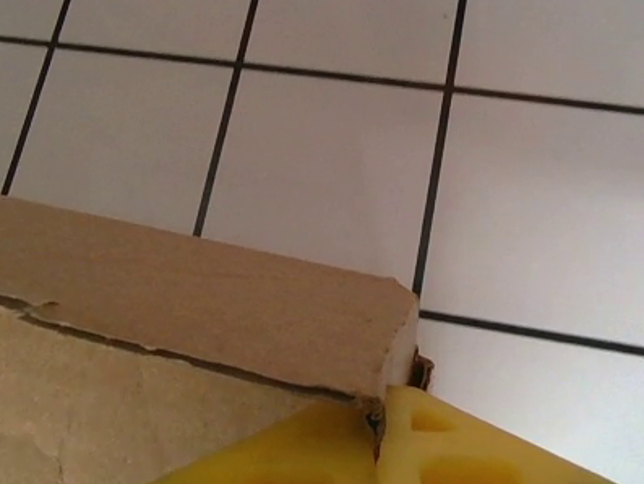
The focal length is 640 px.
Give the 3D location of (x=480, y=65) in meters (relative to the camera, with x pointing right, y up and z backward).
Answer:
(0.071, 0.079, -0.279)

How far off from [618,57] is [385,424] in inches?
9.70

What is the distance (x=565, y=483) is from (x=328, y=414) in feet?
0.100

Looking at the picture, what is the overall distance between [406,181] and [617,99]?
0.098m

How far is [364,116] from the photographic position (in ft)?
0.934

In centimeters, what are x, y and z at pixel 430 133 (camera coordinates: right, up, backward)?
(4.8, 4.8, -27.7)

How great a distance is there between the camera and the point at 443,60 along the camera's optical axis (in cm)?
28.2

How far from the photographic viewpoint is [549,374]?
0.250 m

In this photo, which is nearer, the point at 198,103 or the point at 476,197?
the point at 476,197

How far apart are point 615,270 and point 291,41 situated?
177mm

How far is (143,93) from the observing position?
0.308 metres

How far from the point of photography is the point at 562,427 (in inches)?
9.66

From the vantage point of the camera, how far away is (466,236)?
266mm

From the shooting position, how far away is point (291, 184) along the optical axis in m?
0.285

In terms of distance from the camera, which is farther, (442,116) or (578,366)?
(442,116)

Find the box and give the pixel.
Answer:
[88, 285]

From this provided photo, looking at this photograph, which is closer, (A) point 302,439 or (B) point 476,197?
(A) point 302,439

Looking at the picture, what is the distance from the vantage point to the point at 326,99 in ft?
0.950
